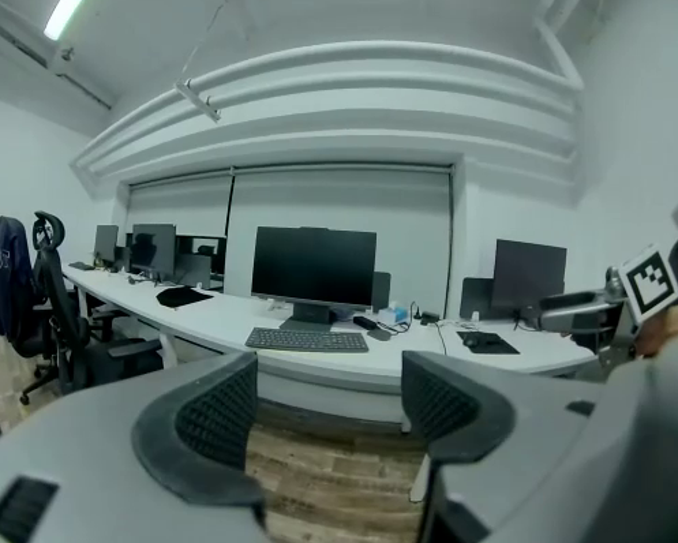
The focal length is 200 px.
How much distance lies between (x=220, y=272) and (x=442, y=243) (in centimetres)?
179.6

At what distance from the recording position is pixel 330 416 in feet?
4.24

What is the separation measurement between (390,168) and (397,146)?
0.20 meters

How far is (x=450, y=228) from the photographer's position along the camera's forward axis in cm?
132.8

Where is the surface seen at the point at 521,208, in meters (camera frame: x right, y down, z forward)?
(1.211, -0.391, 1.064)

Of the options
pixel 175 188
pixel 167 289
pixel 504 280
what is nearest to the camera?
pixel 504 280

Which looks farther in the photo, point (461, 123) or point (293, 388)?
point (293, 388)

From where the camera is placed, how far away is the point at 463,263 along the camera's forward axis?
1154 millimetres

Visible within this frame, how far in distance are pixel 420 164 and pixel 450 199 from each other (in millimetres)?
334

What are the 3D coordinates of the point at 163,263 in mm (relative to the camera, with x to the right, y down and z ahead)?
(-1329, -31, 1274)

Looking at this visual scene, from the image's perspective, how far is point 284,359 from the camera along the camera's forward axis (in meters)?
0.64

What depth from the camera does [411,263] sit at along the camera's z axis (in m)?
1.39

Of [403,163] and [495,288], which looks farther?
[403,163]

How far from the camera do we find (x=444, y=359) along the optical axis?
0.253 ft

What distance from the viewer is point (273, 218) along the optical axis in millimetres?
1539

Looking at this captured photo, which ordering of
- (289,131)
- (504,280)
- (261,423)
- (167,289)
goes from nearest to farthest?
(504,280)
(167,289)
(261,423)
(289,131)

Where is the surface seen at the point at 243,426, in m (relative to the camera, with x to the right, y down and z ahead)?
(-0.038, 0.065, 0.071)

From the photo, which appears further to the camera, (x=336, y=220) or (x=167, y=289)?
(x=336, y=220)

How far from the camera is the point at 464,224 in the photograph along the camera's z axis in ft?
3.75

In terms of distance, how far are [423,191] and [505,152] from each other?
65.4 centimetres

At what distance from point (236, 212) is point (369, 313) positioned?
4.432 feet

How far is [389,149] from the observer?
118.8cm

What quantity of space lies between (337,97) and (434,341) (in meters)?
1.52
